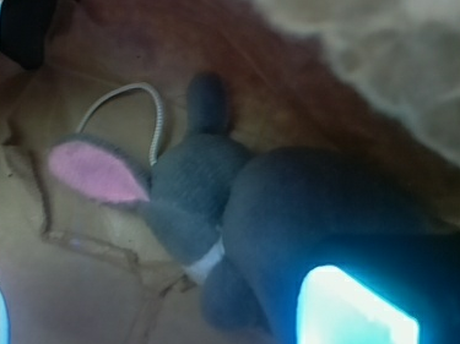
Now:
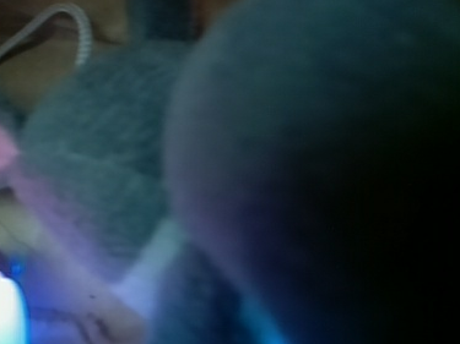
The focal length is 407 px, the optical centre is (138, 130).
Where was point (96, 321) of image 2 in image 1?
[134, 254]
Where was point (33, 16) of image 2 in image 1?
[124, 78]
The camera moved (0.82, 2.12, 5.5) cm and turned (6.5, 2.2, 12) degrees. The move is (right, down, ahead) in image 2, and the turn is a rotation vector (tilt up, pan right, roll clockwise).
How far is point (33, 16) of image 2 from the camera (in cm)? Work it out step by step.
Same point in image 1: (124, 78)
Lens distortion: small
With the camera's turn undone = (124, 78) rotated by (-6.5, -2.2, -12) degrees = (103, 130)
Shift in y = 130 - 16 = 114 px
Pixels from centre = 130 - 130 = 0 px
Depth = (focal length * move down - pixels from centre * move ahead) / shift = (407 * 2.12 - 0 * 5.5) / 114 = (862.84 - 0) / 114 = 862.84 / 114 = 7.6 cm
